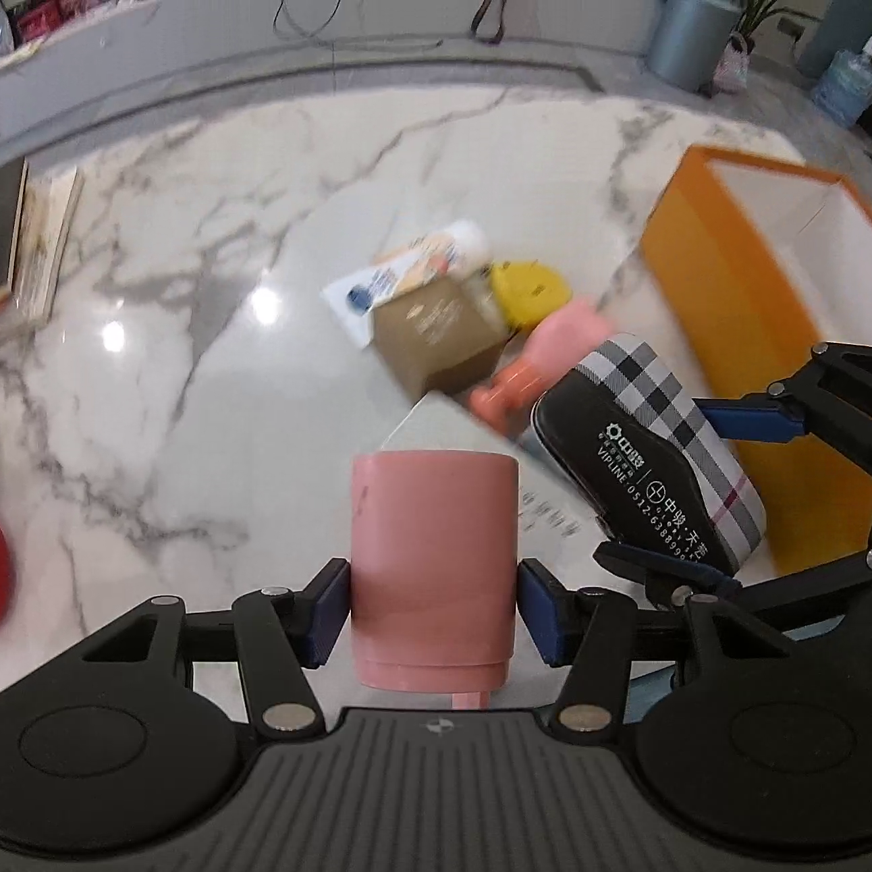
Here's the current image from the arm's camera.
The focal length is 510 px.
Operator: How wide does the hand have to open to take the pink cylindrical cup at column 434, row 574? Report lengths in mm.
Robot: 44 millimeters
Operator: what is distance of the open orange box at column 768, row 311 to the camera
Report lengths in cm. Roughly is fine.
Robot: 24 centimeters
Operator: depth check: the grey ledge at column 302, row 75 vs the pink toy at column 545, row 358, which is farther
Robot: The grey ledge
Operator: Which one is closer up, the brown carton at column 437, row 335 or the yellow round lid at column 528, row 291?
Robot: The brown carton
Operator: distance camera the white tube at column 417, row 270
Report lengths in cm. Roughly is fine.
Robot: 32 centimeters
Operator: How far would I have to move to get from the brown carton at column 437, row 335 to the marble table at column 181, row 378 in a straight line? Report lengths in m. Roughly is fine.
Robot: 0.18 meters
